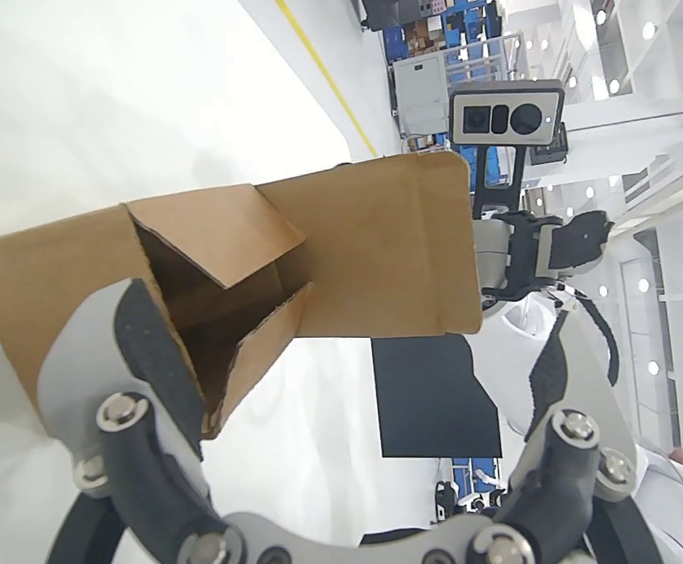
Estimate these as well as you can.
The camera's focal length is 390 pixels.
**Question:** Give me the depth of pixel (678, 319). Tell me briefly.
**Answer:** I'd estimate 226.4 inches.

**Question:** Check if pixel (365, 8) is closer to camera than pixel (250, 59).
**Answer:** No

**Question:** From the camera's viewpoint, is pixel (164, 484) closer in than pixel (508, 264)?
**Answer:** Yes

